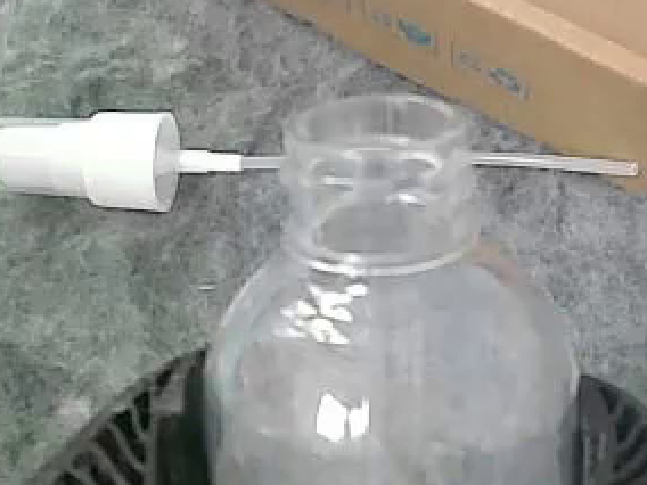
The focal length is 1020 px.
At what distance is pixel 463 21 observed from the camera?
0.212 meters

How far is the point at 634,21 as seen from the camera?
257mm

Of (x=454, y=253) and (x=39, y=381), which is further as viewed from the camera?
(x=39, y=381)

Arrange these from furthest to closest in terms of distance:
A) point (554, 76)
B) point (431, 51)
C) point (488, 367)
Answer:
point (431, 51), point (554, 76), point (488, 367)

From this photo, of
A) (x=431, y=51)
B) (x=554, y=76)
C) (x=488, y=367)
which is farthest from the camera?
(x=431, y=51)

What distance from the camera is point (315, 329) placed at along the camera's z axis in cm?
11.7

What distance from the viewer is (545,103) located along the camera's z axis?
0.226 meters

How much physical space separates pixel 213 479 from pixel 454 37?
0.128 m

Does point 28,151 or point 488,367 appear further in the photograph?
point 28,151

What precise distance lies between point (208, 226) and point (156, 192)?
17 millimetres

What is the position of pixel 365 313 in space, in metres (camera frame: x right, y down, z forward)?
(0.005, 0.008, 0.116)

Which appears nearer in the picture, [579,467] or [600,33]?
[579,467]

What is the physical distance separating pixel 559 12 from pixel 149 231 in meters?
0.117

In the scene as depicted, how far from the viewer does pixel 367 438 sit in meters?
0.113

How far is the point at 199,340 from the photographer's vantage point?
24.4 cm

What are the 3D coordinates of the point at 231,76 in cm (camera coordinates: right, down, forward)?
(-2.3, -4.3, 26.4)

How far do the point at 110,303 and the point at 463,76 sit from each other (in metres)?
0.100

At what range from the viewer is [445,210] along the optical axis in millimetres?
118

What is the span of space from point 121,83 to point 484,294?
0.560ft

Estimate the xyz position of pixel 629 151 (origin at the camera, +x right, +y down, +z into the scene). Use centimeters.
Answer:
(6.8, -2.0, 22.5)

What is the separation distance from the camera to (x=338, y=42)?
0.865ft

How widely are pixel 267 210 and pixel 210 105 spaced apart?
32 millimetres

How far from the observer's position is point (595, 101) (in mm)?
212
